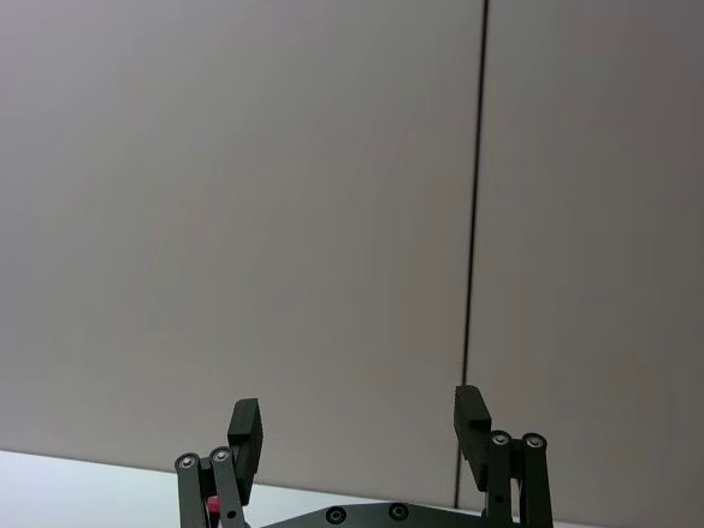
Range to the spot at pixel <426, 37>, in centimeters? 35.6 cm
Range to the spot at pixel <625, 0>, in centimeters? 32.2 cm
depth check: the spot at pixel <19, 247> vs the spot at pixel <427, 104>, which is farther the spot at pixel <19, 247>
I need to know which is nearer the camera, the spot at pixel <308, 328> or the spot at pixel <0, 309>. the spot at pixel <308, 328>
